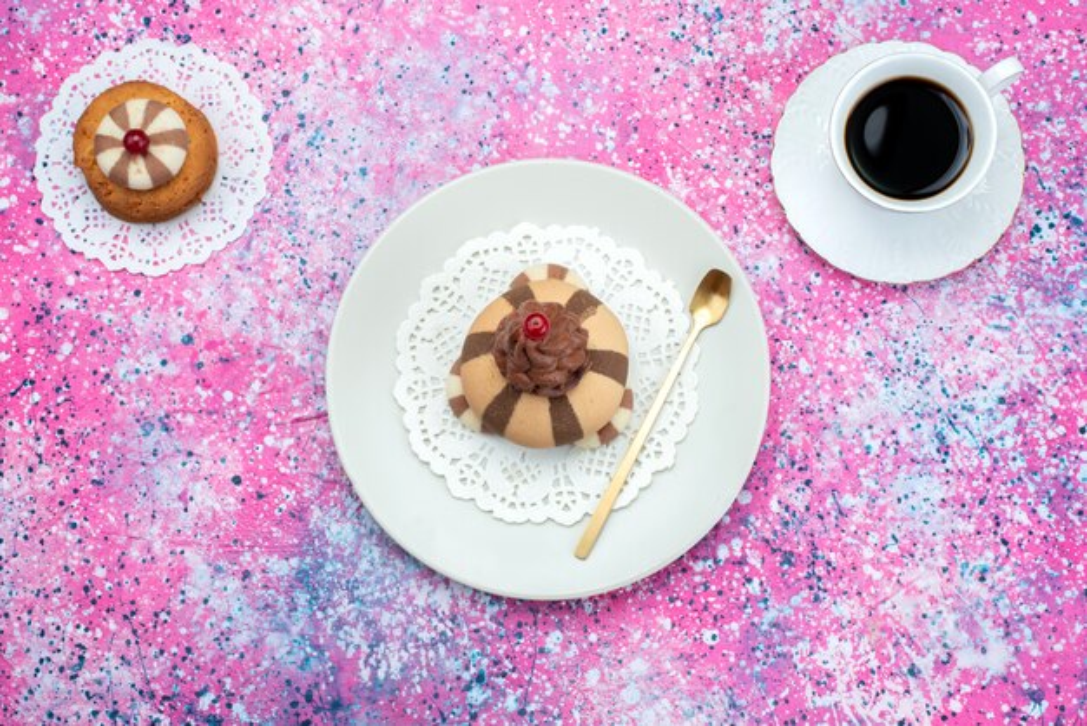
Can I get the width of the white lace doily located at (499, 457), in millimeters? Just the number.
164
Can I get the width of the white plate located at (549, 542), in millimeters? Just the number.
236
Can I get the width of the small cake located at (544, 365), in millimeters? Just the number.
98
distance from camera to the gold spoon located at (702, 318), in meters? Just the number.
0.823
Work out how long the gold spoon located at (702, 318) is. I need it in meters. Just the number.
0.170
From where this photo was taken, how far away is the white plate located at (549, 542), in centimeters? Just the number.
82.5
